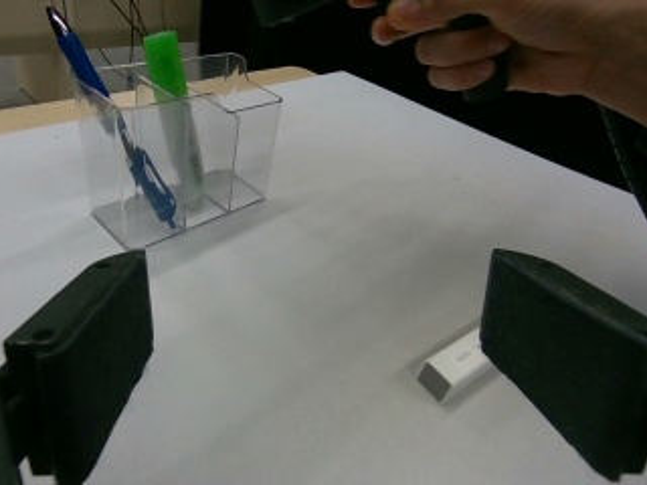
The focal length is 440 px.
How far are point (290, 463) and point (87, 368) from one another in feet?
0.517

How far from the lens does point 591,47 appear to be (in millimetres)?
238

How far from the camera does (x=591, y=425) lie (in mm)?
74

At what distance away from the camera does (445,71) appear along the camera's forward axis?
26.1cm

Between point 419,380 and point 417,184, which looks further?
point 417,184

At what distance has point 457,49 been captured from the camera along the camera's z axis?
24.6 cm

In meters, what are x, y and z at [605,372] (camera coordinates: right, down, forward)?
(0.043, 0.020, 0.071)

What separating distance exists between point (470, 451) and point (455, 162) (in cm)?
34.5

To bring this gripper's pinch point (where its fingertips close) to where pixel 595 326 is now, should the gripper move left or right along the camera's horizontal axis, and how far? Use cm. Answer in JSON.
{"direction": "right", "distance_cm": 4.4}

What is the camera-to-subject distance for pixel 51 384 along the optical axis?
0.190 ft

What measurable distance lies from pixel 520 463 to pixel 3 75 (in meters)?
2.481

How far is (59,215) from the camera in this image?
29.5 centimetres

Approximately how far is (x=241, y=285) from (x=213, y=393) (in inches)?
3.15

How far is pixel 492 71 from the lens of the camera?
25.9 centimetres

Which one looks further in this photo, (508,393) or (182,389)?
(508,393)

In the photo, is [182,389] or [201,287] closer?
[182,389]

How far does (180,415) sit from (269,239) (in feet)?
0.494

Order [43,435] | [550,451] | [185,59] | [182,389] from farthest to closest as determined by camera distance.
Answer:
[185,59], [550,451], [182,389], [43,435]

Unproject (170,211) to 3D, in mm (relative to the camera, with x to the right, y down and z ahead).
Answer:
(-103, -21, 287)

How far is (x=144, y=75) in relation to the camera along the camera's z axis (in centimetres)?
27.9

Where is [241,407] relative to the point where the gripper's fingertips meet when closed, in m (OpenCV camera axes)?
(-0.040, 0.074, 0.101)

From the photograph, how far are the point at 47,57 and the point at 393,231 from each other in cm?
176.2

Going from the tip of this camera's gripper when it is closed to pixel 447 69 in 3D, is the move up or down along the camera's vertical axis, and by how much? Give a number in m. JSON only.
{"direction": "up", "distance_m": 0.107}

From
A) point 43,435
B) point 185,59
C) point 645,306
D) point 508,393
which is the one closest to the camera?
point 43,435

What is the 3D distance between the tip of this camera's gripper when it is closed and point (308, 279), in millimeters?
187

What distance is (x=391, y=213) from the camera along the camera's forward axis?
0.390 metres

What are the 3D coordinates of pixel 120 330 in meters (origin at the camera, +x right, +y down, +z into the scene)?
(-0.037, 0.016, 0.077)
